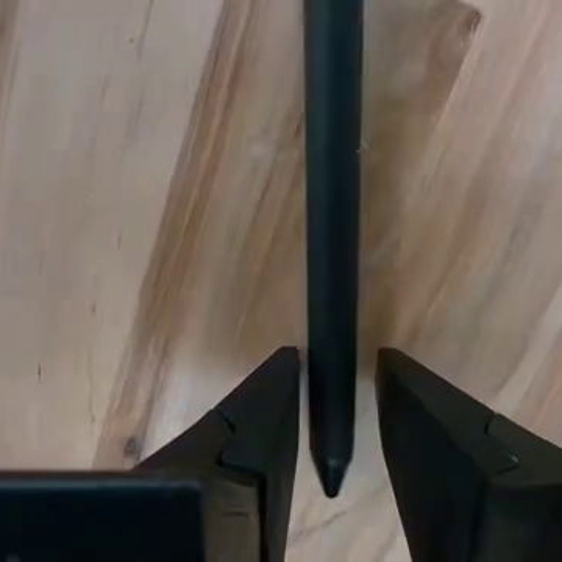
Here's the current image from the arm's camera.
Query: To point the jaws dead-on at the black pen at (325, 158), how much should they move horizontally and vertically in the gripper's frame (millimeters)? Use a full sentence.
Result: Lining up the fingers on the black pen at (325, 158) means moving them 6mm to the left and 46mm up.
